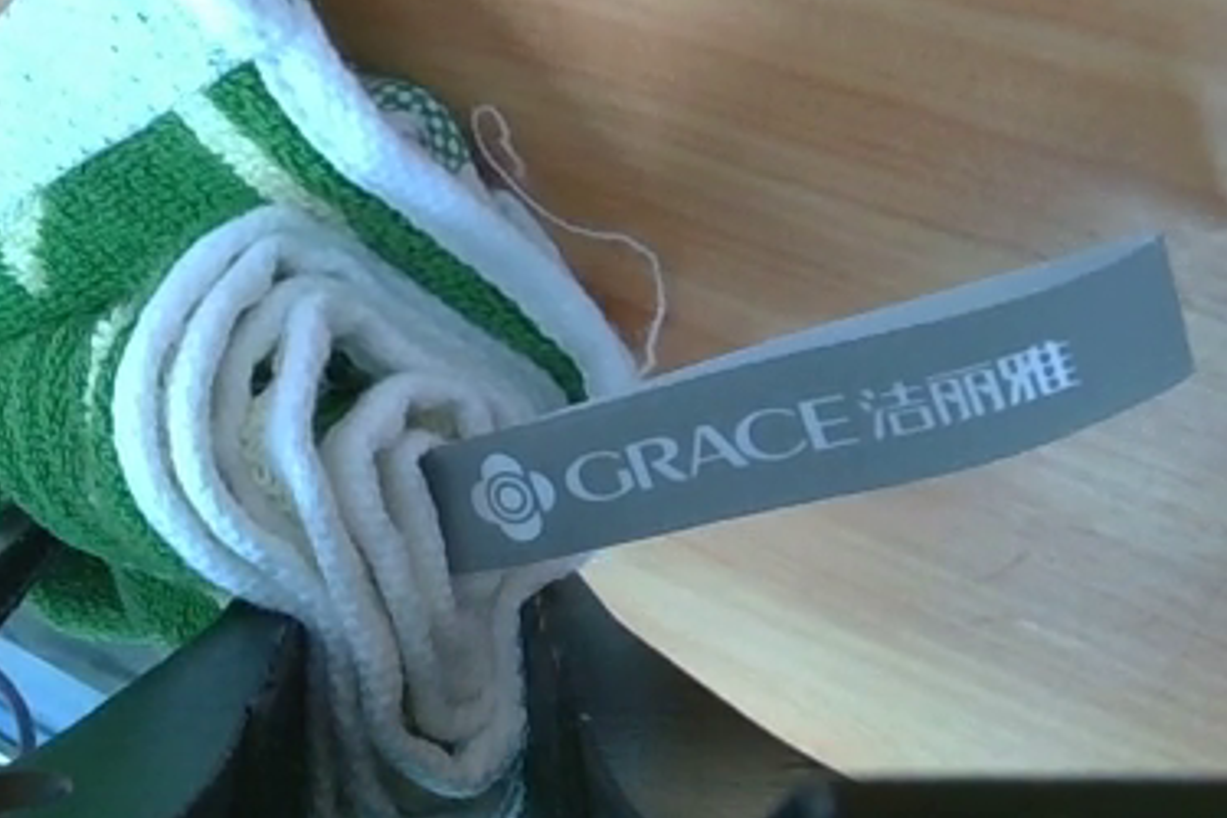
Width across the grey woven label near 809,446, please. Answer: 0.5 inches or so.
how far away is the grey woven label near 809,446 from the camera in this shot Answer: That's 3.9 inches.
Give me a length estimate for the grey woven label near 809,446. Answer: About 2.4 inches.
